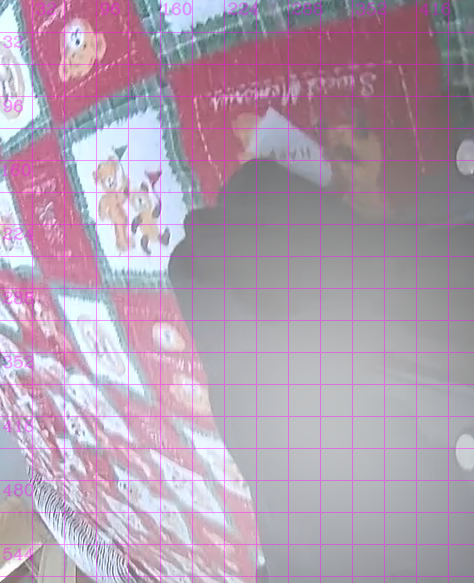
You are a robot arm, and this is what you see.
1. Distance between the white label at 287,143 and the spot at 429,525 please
6.2 inches.
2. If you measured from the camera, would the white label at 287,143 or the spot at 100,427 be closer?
The white label at 287,143.
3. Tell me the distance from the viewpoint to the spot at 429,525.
6.1 inches.
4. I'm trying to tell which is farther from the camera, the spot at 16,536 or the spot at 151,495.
The spot at 16,536.
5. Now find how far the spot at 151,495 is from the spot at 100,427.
3.9 inches.
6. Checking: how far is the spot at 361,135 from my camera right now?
4.5 inches.
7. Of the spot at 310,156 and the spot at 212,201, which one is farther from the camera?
The spot at 212,201.
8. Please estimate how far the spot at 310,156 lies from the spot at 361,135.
0.7 inches.
